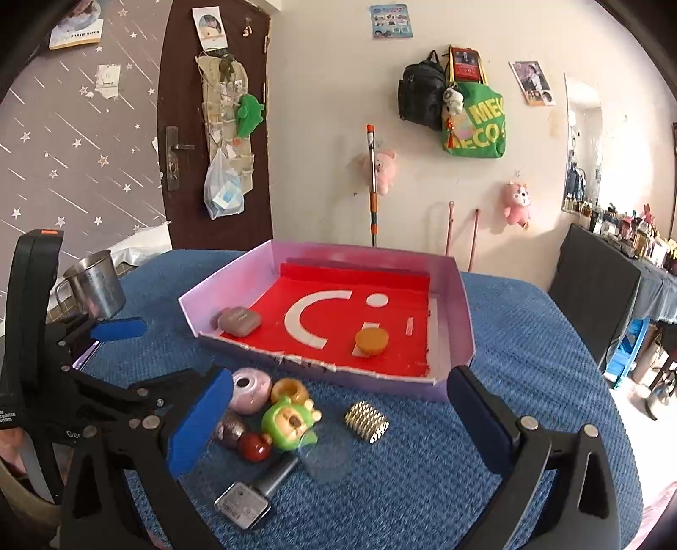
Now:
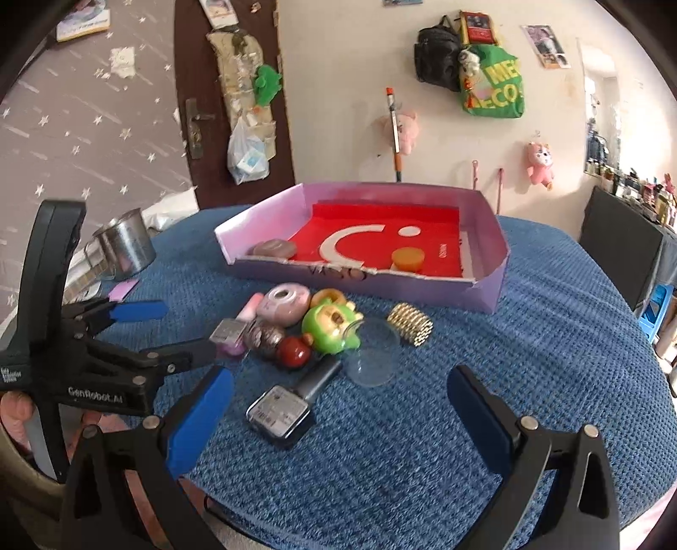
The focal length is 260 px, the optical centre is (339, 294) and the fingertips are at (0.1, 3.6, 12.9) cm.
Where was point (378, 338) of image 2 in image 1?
[335, 435]
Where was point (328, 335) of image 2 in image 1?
[286, 438]
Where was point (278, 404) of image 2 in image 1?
[242, 500]
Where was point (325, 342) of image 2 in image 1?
[283, 443]
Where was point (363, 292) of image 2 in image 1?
[324, 379]
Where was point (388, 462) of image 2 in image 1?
[340, 549]
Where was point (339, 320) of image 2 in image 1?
[296, 423]
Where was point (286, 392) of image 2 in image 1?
[248, 489]
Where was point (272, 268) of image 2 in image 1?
[235, 350]
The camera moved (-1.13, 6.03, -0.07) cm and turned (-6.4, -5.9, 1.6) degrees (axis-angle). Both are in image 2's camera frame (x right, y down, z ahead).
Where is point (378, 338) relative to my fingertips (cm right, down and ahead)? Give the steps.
Same point in image 1: (335, 435)
Lens distortion: too large to triangulate
Depth ≈ 21.6 cm
Right of the camera ≈ 3.3 cm
Down from the camera ≈ 3.8 cm
Offset = (right, down, depth) - fingertips = (3.3, 3.8, 21.6) - (0.1, 3.6, 12.9) = (3.2, 0.2, 8.7) cm
Between the fingers? no
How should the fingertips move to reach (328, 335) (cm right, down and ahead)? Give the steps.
Same point in image 1: (286, 438)
Lens distortion: too large to triangulate
Depth ≈ 19.0 cm
Right of the camera = (x - centre x) × depth / focal length = (328 - 339) × 19.0 / 260 = -0.8 cm
Down from the camera = (y - centre y) × depth / focal length = (335 - 294) × 19.0 / 260 = 3.0 cm
Offset = (right, down, depth) - fingertips = (-0.8, 3.0, 19.0) - (0.1, 3.6, 12.9) = (-0.9, -0.6, 6.1) cm
Between the fingers? no
